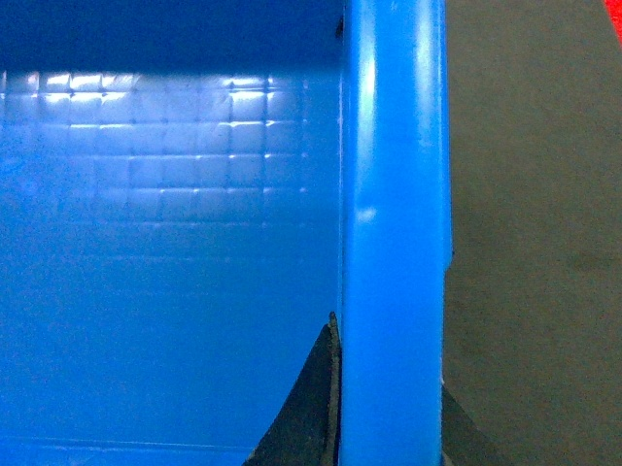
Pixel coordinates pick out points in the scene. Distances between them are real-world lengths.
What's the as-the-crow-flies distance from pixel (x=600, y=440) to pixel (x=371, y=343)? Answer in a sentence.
Pixel (x=371, y=343) lies at a distance from pixel (x=600, y=440) of about 339 mm.
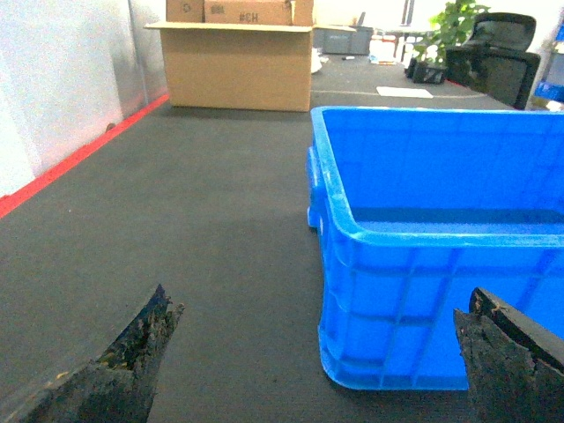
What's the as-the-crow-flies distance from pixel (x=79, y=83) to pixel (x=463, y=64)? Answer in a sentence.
Pixel (x=463, y=64) lies at a distance from pixel (x=79, y=83) of about 1671 mm.
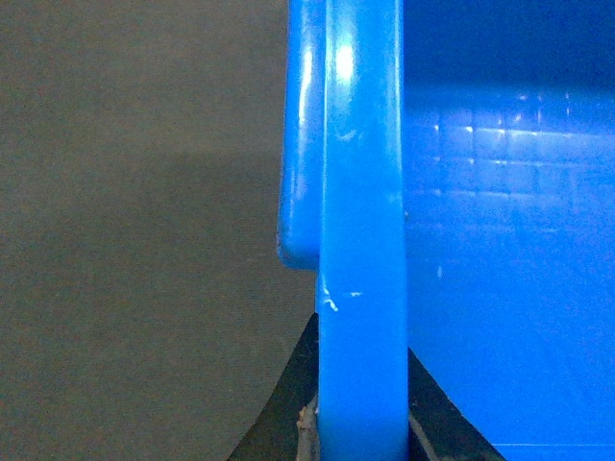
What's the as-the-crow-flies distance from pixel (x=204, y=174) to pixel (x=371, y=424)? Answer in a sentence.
Pixel (x=371, y=424) lies at a distance from pixel (x=204, y=174) of about 337 mm.
